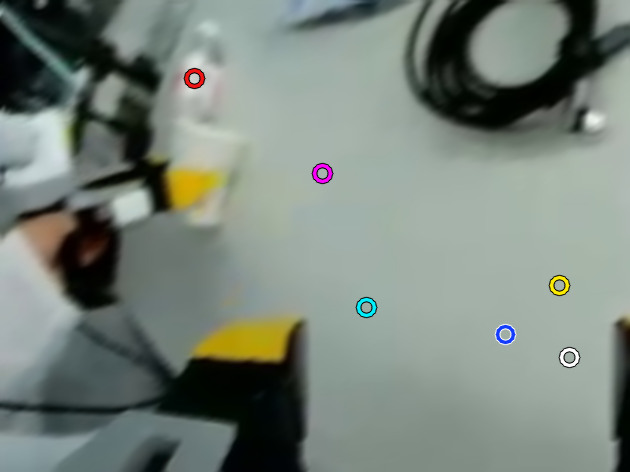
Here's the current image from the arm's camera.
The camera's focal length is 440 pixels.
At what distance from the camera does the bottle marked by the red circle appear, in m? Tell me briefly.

About 0.462 m.

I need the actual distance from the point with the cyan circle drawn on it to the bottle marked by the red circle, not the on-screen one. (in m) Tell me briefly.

The distance is about 0.337 m.

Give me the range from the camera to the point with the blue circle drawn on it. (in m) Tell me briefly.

Its depth is about 0.183 m.

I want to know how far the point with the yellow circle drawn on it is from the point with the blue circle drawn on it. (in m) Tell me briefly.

Best guess: 0.033 m.

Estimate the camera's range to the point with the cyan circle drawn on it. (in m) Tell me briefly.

Approximately 0.252 m.

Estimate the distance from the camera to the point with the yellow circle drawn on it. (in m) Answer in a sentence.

The point with the yellow circle drawn on it sits about 0.166 m away.

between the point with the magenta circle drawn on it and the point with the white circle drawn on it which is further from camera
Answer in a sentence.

The point with the magenta circle drawn on it lies farther out.

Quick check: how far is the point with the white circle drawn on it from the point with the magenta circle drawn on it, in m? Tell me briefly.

I'd say 0.200 m.

